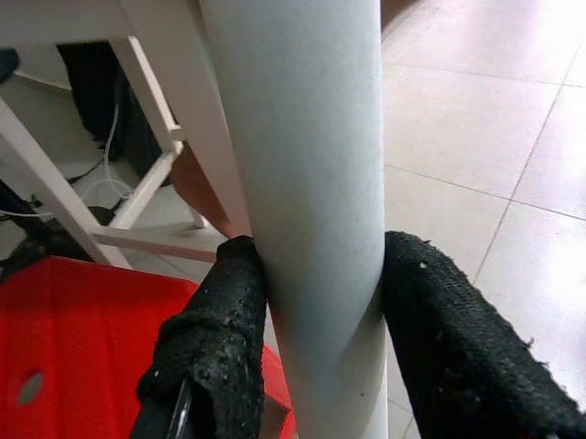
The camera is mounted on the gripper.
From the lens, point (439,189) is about 95 centimeters away.
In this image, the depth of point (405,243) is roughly 8 centimeters.
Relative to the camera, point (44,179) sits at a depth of 55 centimeters.
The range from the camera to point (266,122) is 7 centimeters.
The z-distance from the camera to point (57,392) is 32 centimeters.
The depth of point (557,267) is 76 centimeters.
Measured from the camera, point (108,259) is 68 centimeters away.
